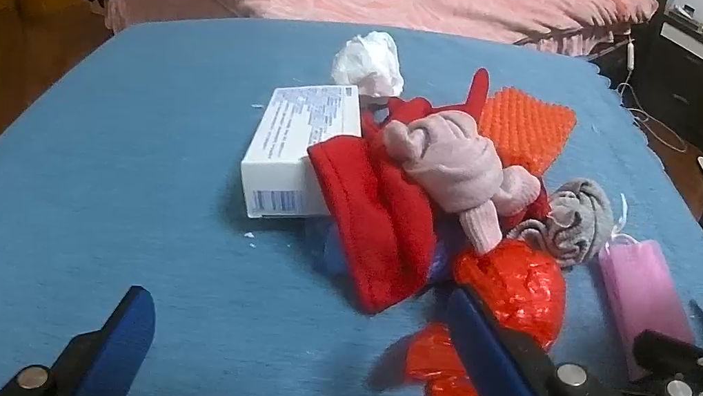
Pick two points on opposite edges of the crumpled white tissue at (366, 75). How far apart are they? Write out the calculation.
Physical size ≈ 4.7 cm
Endpoints: (358, 35), (372, 103)
Apparent size = √((372 − 358)² + (103 − 35)²) = 69 px
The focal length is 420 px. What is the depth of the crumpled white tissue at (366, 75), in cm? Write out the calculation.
Depth = focal length × physical size / apparent size = 420 × 4.7 / 69 = 28.6 cm
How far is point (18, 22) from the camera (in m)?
2.245
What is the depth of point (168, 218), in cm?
22.6
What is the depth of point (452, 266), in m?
0.172
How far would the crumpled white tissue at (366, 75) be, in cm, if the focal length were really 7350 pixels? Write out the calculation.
Depth = focal length × physical size / apparent size = 7350 × 4.7 / 69 = 500.7 cm
